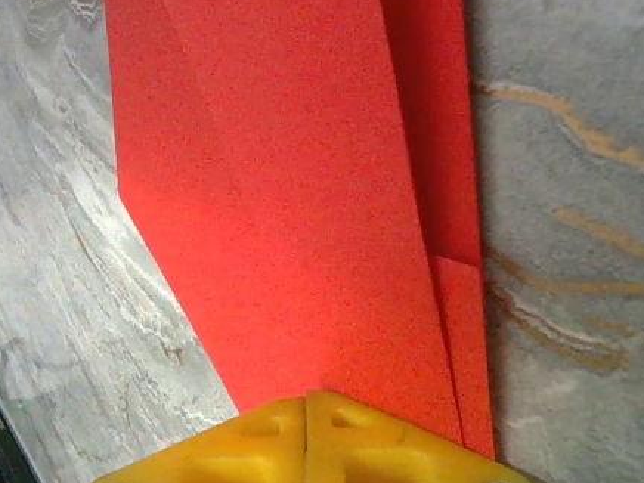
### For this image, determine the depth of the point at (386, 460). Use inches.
Around 2.9 inches

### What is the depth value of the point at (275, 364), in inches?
Around 4.1 inches

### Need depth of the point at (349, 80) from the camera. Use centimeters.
Around 7.2 centimeters

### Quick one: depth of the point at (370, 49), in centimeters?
Around 6.9 centimeters

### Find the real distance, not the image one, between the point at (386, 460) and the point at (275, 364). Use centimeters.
Around 3.5 centimeters

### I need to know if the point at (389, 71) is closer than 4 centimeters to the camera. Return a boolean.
False

